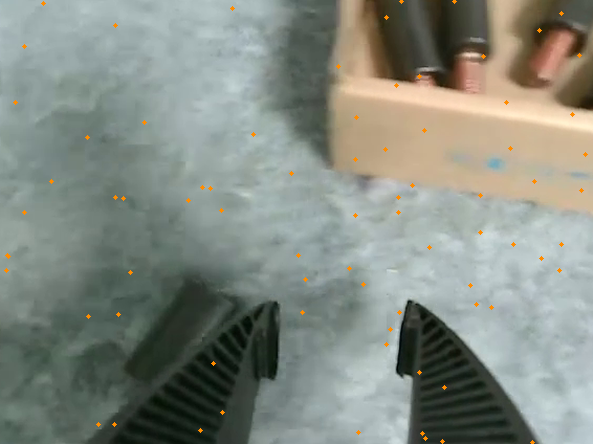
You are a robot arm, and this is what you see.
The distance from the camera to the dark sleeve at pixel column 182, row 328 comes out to 14.1 centimeters.
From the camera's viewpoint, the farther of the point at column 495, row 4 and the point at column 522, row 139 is the point at column 495, row 4.
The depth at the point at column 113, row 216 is 15.8 centimeters.
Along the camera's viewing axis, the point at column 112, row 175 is 16.2 centimeters out.
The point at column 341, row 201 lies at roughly 15.3 centimeters from the camera.
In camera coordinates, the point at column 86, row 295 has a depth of 15.1 centimeters.
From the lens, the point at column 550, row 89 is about 15.9 centimeters away.
